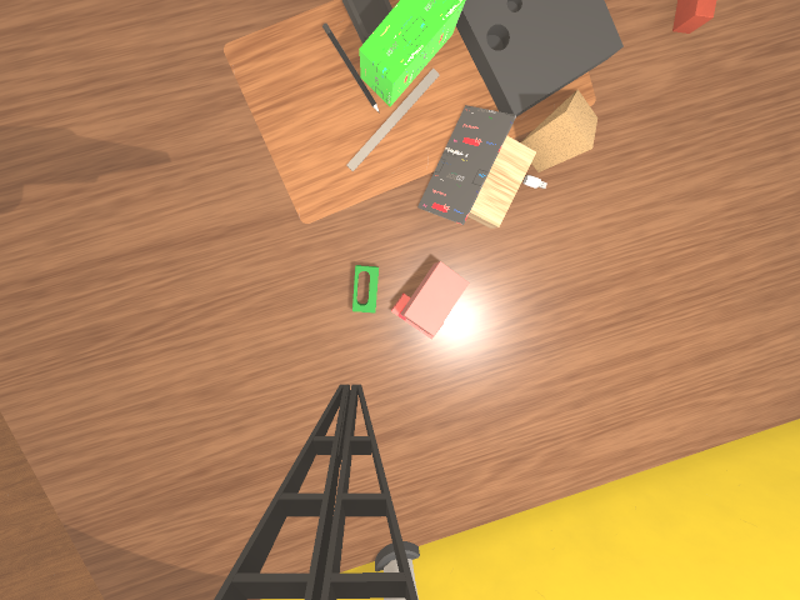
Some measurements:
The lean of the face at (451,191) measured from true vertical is 56°.
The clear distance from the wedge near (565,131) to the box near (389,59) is 17cm.
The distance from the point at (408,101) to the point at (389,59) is 7cm.
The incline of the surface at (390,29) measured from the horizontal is 0°.
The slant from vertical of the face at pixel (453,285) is 80°.
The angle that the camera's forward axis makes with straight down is 10°.
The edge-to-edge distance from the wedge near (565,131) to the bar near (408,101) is 15cm.
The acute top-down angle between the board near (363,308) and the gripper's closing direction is 85°.
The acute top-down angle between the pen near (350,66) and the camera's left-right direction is 56°.
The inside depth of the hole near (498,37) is 2cm.
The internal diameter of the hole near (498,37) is 3cm.
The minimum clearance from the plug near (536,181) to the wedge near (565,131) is 1cm.
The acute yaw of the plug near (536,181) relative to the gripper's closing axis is 17°.
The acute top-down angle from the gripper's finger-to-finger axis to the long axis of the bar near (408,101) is 47°.
